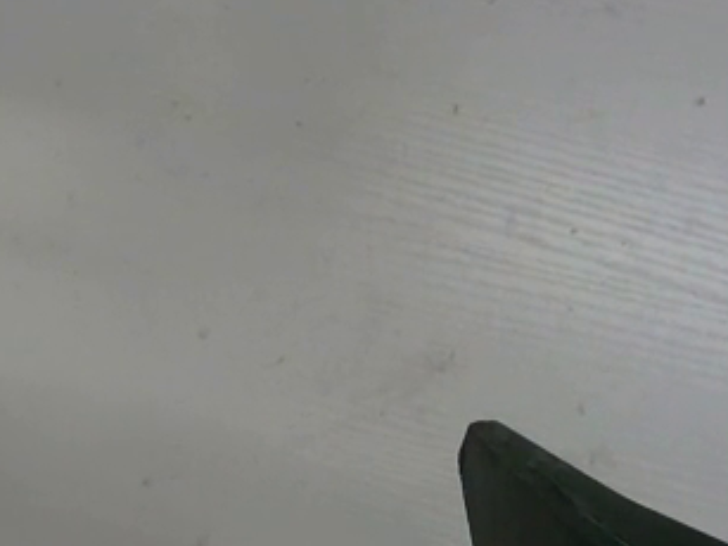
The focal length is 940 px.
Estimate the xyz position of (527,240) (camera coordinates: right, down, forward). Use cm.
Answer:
(5.9, -1.1, 36.0)

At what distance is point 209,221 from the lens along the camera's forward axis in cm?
36.9

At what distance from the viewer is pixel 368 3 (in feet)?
1.221

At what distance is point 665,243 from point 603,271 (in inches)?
0.93

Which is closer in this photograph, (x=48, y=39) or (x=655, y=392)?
(x=655, y=392)

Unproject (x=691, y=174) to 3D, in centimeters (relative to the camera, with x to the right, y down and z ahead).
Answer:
(11.7, -3.5, 35.8)

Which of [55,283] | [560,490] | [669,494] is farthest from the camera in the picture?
[55,283]

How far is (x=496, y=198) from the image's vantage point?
1.189 ft

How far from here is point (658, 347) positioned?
1.161 ft

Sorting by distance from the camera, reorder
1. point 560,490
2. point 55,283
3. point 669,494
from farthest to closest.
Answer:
point 55,283, point 669,494, point 560,490

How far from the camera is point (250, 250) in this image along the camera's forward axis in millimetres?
367

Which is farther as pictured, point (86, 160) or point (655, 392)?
point (86, 160)

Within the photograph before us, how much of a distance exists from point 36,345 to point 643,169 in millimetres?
244

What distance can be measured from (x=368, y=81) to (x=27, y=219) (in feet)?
0.489

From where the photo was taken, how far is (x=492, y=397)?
35.6 cm

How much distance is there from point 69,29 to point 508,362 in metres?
0.221

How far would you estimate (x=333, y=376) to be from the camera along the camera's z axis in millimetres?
361

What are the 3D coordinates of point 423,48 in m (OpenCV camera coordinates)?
(0.021, -0.085, 0.369)

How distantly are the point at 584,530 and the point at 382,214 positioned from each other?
0.886ft

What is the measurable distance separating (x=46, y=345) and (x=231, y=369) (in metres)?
0.078

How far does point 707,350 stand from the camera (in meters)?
0.353

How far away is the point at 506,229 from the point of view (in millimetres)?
361
